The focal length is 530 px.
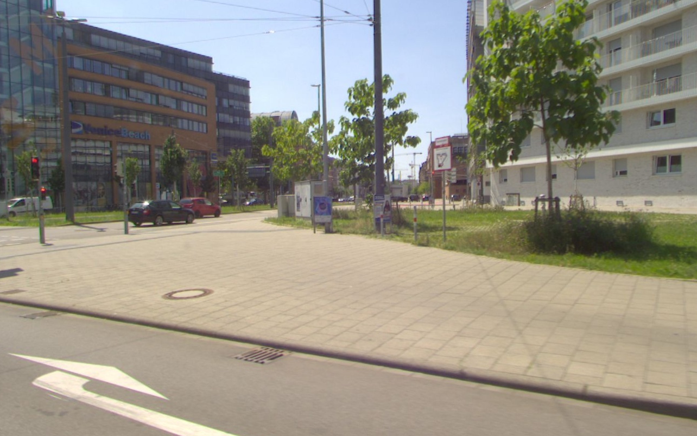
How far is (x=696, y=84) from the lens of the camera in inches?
1306

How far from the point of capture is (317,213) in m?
18.8

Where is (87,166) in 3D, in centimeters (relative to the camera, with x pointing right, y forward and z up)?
(-3868, 7914, 732)

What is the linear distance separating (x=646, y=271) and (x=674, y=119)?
1426 inches

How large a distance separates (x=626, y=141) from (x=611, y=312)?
36849mm

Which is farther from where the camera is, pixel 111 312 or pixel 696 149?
pixel 696 149

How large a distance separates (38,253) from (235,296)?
9.96 meters

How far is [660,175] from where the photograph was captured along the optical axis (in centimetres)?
3676

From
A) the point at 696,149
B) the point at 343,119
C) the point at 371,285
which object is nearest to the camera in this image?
the point at 371,285

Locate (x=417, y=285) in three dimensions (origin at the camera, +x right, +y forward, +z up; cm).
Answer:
(109, 841, -103)

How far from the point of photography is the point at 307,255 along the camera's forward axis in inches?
487

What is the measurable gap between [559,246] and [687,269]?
8.69 ft

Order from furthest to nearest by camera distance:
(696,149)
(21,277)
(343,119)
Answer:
(696,149)
(343,119)
(21,277)

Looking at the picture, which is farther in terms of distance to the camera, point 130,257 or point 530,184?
point 530,184

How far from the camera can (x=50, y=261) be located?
13.0 metres

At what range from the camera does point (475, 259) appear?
35.8ft

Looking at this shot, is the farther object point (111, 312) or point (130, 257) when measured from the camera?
point (130, 257)

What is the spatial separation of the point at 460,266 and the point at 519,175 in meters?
43.8

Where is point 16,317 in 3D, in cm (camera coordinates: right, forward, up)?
(-461, 742, -132)

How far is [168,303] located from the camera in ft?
25.6

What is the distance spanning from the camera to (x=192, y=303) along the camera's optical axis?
7.69 metres

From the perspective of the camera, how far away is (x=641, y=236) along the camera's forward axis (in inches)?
481

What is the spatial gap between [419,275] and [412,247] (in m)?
3.83
